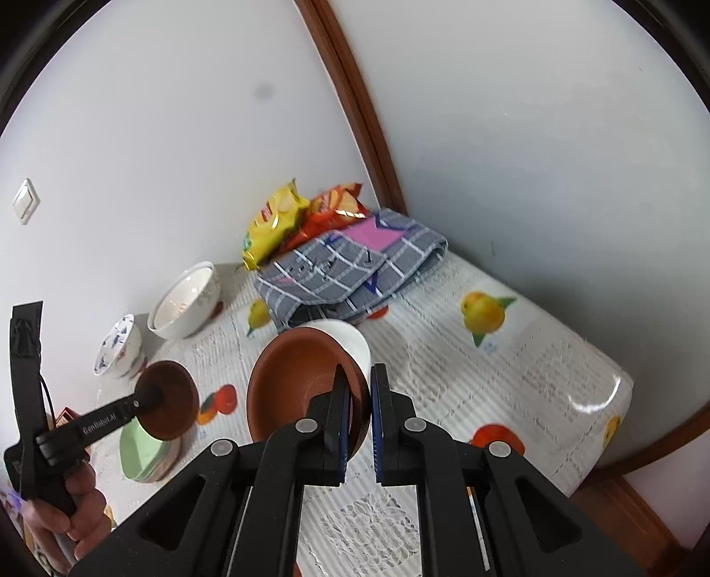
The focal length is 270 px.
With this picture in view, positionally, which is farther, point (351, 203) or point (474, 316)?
point (351, 203)

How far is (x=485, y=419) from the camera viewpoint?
22.4cm

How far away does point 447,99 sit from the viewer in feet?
1.112

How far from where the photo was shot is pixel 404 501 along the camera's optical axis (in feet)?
0.642

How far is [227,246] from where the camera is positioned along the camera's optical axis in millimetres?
583

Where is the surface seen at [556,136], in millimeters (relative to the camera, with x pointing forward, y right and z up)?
(229, 246, 208)

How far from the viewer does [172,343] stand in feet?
1.585

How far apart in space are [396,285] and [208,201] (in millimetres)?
459

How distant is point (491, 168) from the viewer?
1.210ft

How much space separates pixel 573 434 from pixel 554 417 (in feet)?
0.095

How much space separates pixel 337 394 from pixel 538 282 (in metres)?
0.465

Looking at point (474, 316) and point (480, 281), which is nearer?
point (474, 316)

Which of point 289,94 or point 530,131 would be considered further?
point 289,94

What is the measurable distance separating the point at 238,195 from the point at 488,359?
577 mm

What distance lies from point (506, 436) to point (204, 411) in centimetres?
38.7

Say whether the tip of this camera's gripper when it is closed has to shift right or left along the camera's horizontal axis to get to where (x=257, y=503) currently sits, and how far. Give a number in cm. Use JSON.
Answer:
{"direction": "left", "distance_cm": 2.4}

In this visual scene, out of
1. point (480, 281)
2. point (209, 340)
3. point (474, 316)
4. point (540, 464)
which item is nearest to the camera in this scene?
point (540, 464)

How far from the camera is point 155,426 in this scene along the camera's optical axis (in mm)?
168

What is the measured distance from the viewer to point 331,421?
0.080 m

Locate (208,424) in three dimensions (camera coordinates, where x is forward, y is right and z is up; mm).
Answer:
(315, -214, -172)

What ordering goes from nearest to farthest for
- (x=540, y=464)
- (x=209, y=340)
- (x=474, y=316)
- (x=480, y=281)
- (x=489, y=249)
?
1. (x=540, y=464)
2. (x=474, y=316)
3. (x=480, y=281)
4. (x=209, y=340)
5. (x=489, y=249)

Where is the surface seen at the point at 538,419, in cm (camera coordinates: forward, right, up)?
(20.2, 16.8, -11.0)

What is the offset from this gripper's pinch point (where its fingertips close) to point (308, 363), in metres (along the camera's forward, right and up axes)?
(0.005, -0.027, 0.006)

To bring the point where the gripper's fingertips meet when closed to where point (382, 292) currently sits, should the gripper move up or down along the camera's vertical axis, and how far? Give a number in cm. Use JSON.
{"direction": "up", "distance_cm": 5.0}

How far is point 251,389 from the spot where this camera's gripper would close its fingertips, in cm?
5.8

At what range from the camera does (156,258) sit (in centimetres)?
50.4

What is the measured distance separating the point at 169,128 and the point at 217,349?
0.470 metres
